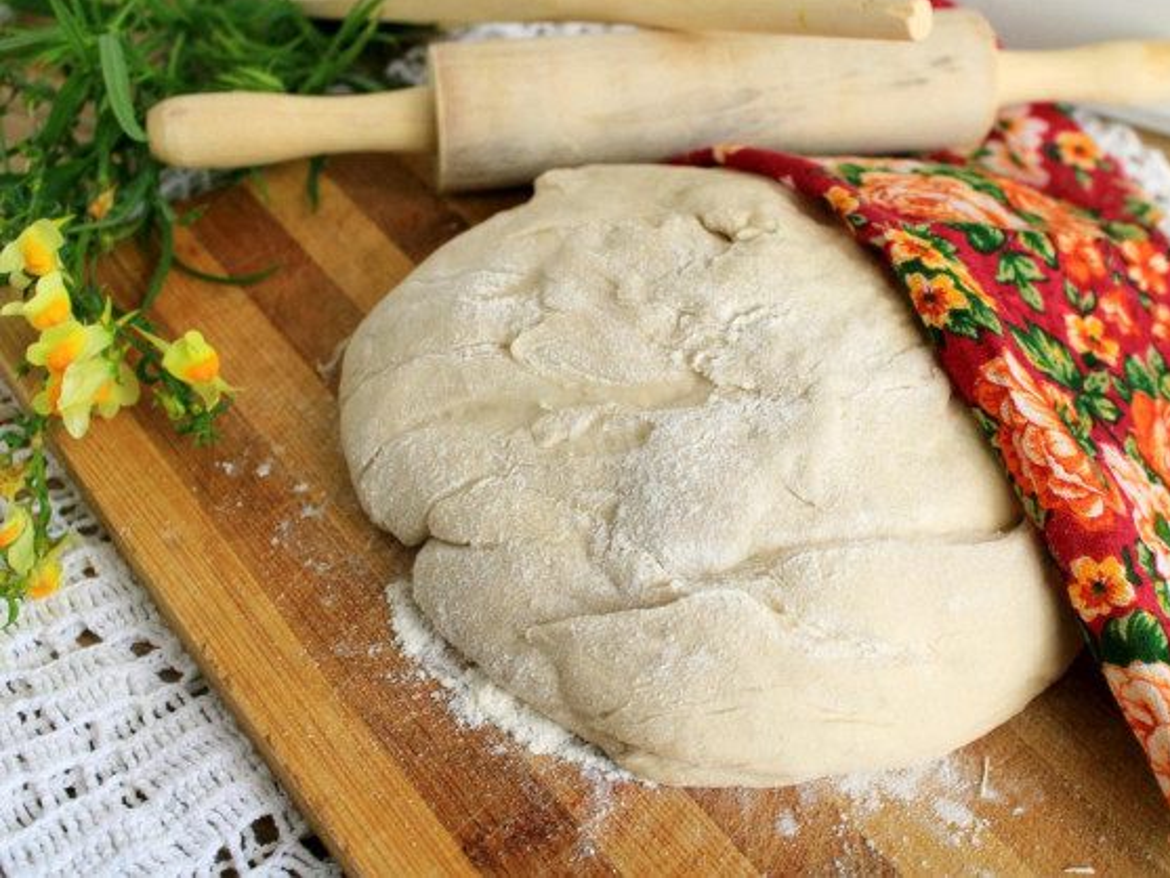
Of the two, the ball of yeast dough at (700, 482) and the wooden rolling pin at (669, 95), which is closest to the camera? That's the ball of yeast dough.
how far is it the green leaf at (118, 87) to the ball of yeast dough at (700, 482)
A rough figure will do. Looks like 256 mm.
What's the range from the camera to the spot at pixel (145, 601)? A rough figure will do. Approximately 609 mm.
At what distance from the camera does the rolling pin handle at (286, 127) appear? A rough figure will do. Its depth is about 668 mm.
